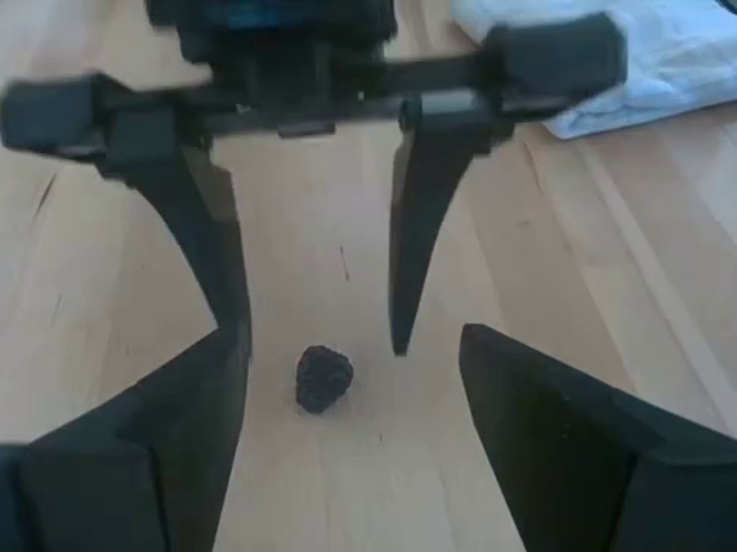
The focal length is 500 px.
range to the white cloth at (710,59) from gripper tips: 34.1 centimetres
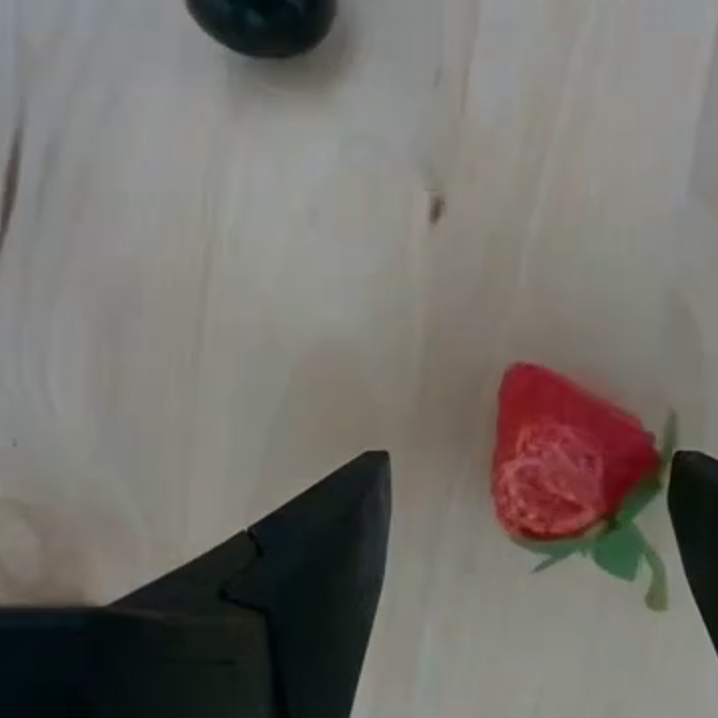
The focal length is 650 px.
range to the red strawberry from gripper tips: 1.1 centimetres
